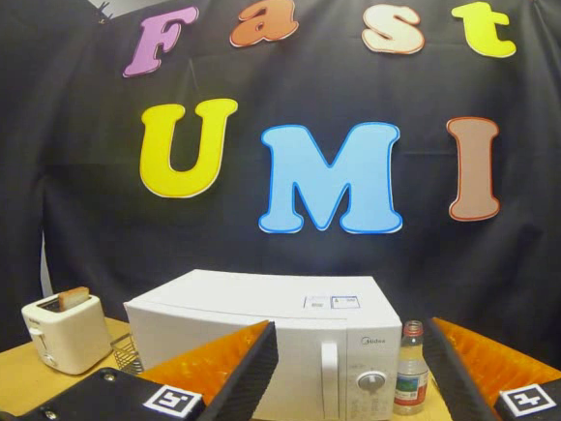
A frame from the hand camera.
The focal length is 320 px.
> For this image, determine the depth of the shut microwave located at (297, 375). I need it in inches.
Looks like 15.1 inches.
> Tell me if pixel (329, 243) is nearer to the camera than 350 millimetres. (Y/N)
N
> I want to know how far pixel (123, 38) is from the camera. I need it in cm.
Roughly 100.1 centimetres from the viewpoint.
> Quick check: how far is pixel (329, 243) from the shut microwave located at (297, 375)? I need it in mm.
Somewhere around 418 millimetres.
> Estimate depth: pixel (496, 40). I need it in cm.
The camera is 65.9 centimetres from pixel (496, 40).
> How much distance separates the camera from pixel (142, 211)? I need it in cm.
88.8 centimetres, roughly.
